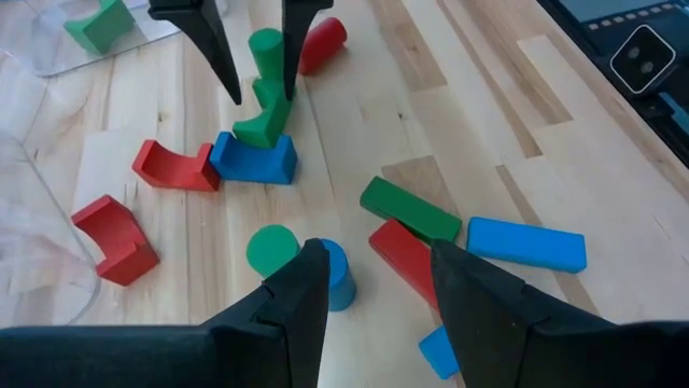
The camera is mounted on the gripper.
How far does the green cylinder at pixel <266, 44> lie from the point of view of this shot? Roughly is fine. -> about 29 centimetres
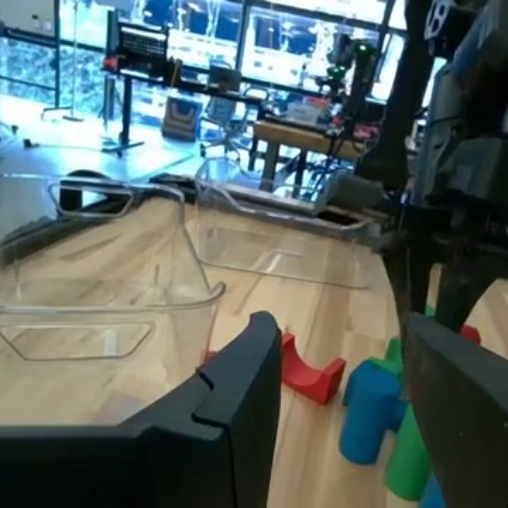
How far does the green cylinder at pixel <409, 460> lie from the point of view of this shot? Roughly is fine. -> about 28 centimetres
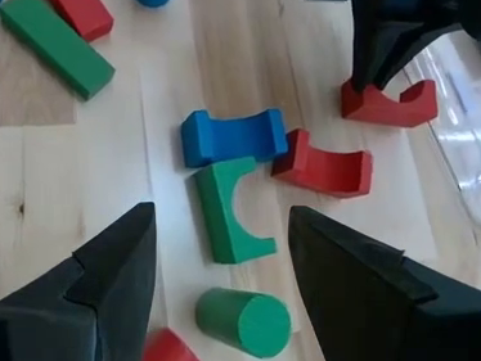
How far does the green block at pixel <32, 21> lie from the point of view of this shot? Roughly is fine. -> about 25 centimetres
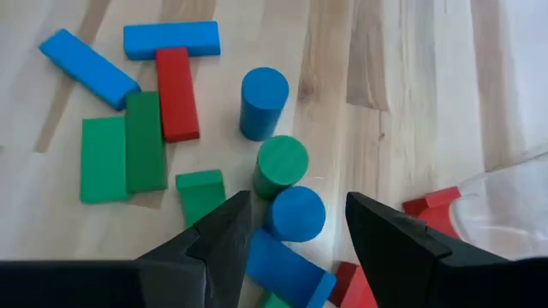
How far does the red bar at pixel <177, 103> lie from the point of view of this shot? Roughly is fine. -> about 21 centimetres
